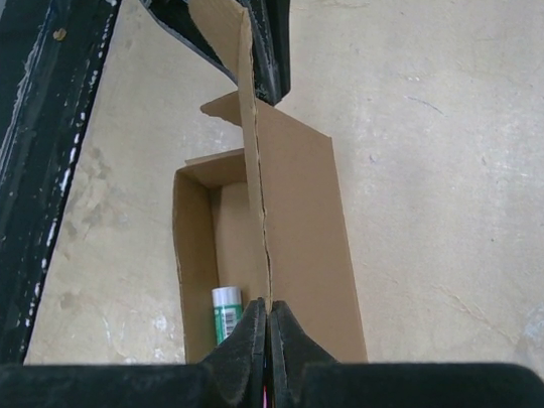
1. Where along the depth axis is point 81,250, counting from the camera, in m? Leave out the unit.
0.346
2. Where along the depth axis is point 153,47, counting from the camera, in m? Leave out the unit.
0.380
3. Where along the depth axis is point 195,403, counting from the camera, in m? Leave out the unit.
0.033
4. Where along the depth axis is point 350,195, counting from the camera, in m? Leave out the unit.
0.318
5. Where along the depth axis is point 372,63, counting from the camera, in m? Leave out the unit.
0.340
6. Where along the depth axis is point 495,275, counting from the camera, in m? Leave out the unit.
0.287
